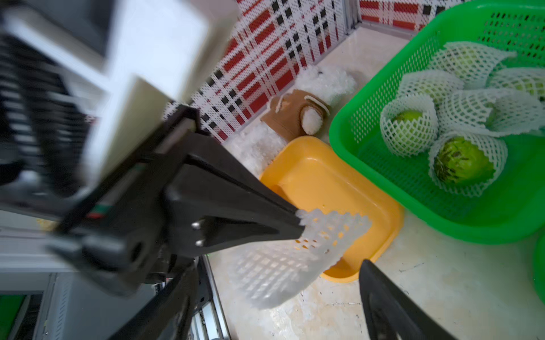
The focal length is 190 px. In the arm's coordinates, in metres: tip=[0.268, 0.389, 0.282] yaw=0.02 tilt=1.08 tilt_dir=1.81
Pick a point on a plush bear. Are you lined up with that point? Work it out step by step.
Plush bear: pixel (294, 118)
Spot straight below the gripper: (297, 281)
Offset right in the image ~ -0.031 m
Offset up in the image ~ 0.294 m
Image right, in the arm's axes = (cos(yaw), sin(yaw)) = (cos(0.02), sin(0.02)) = (1.000, 0.020)
Image up, in the arm's axes = (-sin(yaw), cos(yaw)) = (-0.020, 1.000)
Move = offset right * image right + offset up * image up = -0.031 * (1.000, 0.020) + 0.294 * (-0.020, 1.000) = (-0.037, 0.293) m
Goal = tip + move = (0.268, 0.389) + (-0.037, 0.293) = (0.231, 0.682) m
Distance to move = sqrt((-0.037)**2 + 0.293**2) = 0.295 m
Lined up (within 0.02 m)? 0.295 >= 0.02, so no
